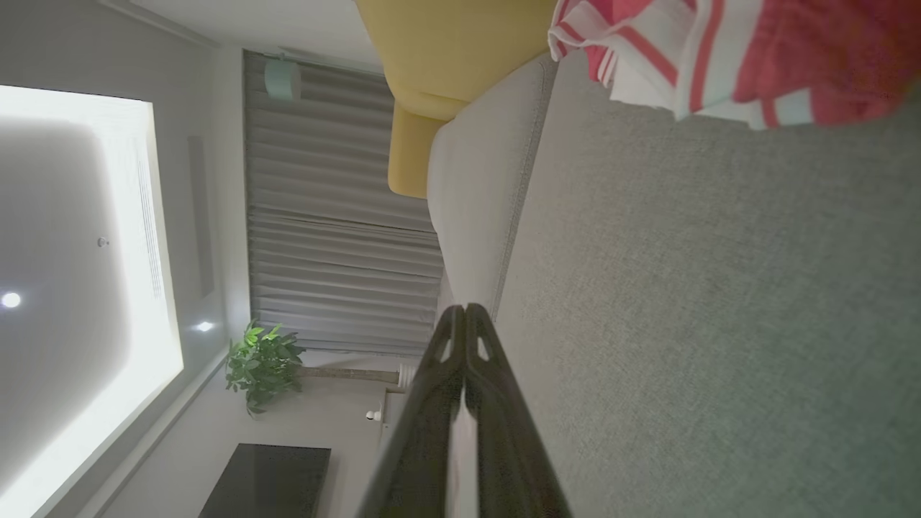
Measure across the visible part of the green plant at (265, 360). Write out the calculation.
Physical span ≈ 75.4 cm
Opposite edges: (259, 412), (269, 329)
Apparent span = √((269 - 259)² + (412 - 329)²) = 84 px
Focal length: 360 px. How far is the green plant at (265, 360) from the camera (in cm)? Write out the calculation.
Depth = focal length · physical span / apparent span = 360 · 75.4 / 84 = 323.1 cm
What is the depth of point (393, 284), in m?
3.876
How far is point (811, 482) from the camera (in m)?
0.101
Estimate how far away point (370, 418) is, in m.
3.141
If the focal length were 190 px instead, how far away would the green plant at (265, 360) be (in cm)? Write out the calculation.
Depth = focal length · physical span / apparent span = 190 · 75.4 / 84 = 170.5 cm
